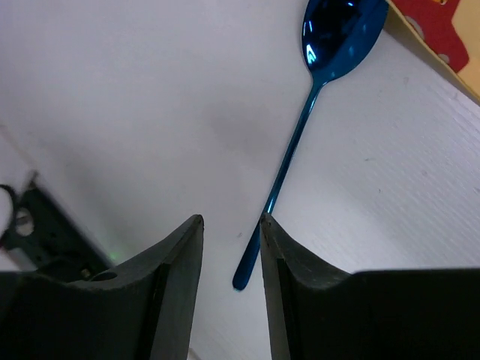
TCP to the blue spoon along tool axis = 2.8 inches
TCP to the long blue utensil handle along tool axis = 0.2 inches
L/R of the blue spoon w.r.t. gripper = right
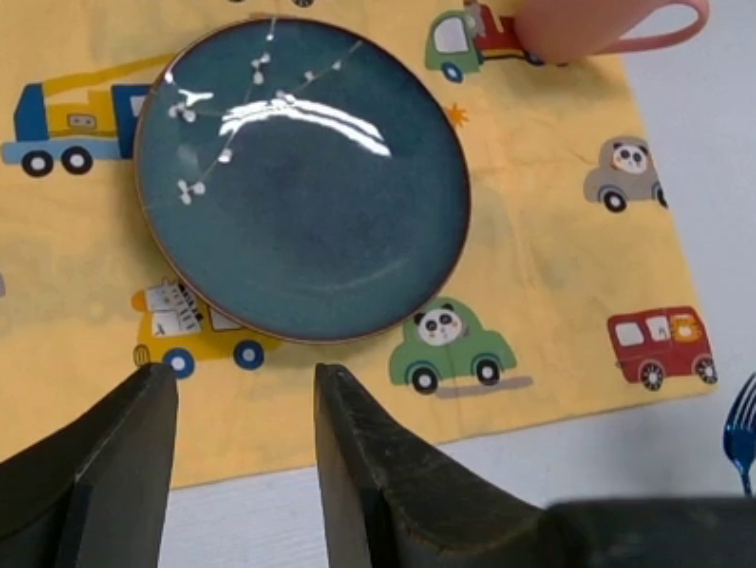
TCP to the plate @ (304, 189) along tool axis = 10.6 inches
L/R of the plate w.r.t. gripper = right
